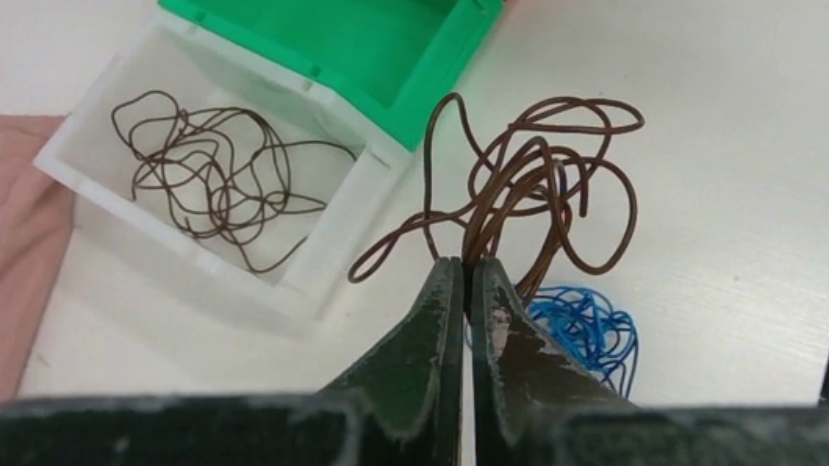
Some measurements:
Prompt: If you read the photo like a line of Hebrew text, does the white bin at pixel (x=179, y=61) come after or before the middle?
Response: After.

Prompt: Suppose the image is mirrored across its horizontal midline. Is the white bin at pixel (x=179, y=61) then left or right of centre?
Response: Left.

